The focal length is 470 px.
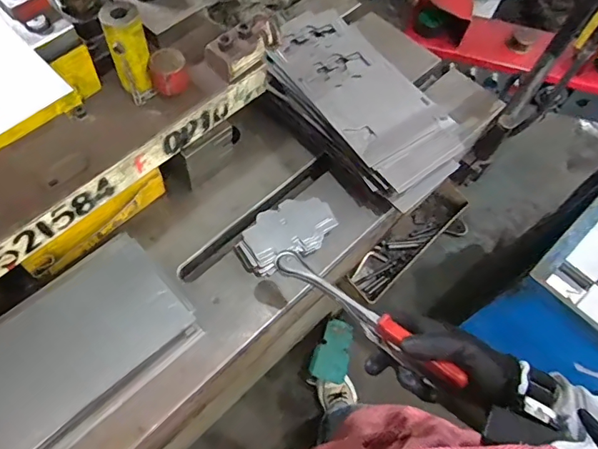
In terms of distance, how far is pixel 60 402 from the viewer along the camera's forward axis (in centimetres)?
46.3

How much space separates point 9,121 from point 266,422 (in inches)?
44.81

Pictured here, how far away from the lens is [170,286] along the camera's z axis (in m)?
0.513

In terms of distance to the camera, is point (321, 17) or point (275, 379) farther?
point (275, 379)

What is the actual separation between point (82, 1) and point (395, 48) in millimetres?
530

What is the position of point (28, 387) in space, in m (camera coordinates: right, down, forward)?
(-0.271, 0.163, 0.452)

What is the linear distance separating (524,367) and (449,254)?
149.8cm

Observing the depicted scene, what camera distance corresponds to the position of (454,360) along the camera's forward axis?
43.3 centimetres

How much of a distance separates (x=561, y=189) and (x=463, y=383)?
1852 millimetres

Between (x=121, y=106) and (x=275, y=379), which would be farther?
(x=275, y=379)

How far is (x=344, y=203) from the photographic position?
0.661 meters

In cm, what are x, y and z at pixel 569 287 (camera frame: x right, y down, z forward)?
(76.8, 18.0, 137.1)

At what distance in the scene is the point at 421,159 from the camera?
2.097 feet

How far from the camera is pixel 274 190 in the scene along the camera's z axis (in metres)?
0.655

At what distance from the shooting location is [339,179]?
2.185 ft

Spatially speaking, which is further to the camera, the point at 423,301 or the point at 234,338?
the point at 423,301

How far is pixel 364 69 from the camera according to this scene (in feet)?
2.228

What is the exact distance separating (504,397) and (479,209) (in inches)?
70.14

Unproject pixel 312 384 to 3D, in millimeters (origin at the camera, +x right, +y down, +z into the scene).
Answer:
(38, 470, 1374)

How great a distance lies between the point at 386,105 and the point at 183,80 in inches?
10.96

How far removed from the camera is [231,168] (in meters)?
0.672

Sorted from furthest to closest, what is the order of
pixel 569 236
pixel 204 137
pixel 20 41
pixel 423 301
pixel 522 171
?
pixel 522 171 > pixel 423 301 > pixel 569 236 > pixel 204 137 > pixel 20 41

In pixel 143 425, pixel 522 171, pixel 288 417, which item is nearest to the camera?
pixel 143 425
